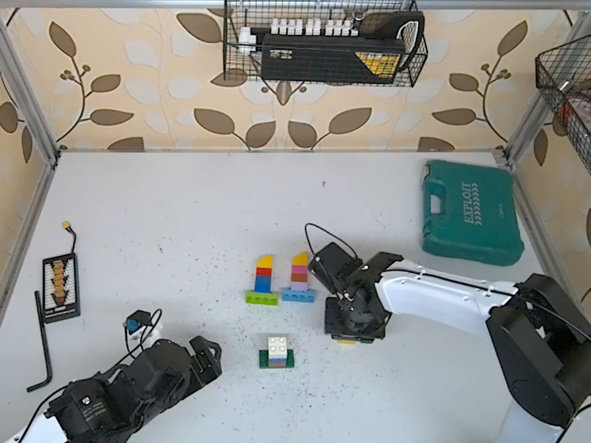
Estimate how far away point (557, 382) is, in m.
0.475
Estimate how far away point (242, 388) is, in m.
0.864
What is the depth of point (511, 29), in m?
0.999
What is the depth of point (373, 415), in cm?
84.5
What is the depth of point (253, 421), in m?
0.832
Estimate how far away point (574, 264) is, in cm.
106.4
